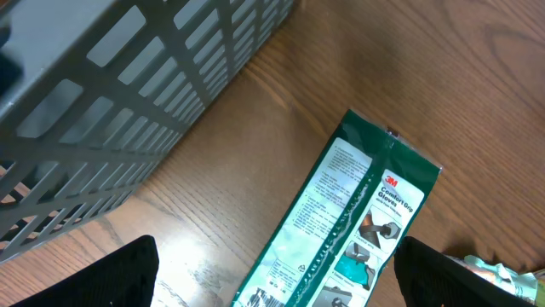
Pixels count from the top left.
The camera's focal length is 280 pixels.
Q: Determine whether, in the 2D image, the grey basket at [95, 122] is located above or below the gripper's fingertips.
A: above
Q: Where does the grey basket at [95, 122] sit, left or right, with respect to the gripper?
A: left
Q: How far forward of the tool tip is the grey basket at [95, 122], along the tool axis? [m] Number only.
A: 0.051
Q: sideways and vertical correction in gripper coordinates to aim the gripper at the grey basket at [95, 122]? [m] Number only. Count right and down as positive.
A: -0.083, -0.029
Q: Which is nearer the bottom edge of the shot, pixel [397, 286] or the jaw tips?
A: pixel [397, 286]
